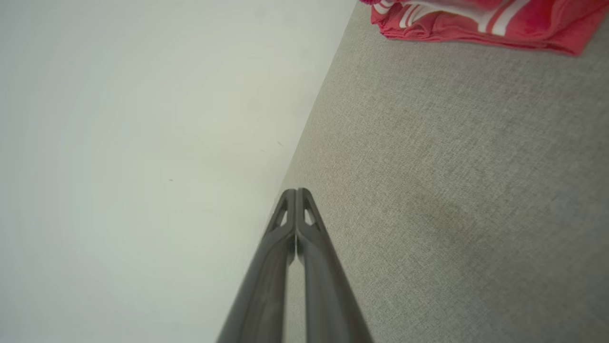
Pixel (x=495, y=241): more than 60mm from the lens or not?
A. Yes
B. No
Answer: A. Yes
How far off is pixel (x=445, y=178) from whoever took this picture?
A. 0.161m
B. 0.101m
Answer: A. 0.161m
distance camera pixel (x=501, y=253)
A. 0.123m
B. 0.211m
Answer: A. 0.123m
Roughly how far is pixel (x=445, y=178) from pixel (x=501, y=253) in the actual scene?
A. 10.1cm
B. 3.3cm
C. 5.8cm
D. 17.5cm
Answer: C. 5.8cm
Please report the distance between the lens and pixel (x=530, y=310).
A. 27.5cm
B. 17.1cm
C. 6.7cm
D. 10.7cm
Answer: D. 10.7cm
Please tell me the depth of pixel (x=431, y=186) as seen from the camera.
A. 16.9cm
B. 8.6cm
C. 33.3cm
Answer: A. 16.9cm
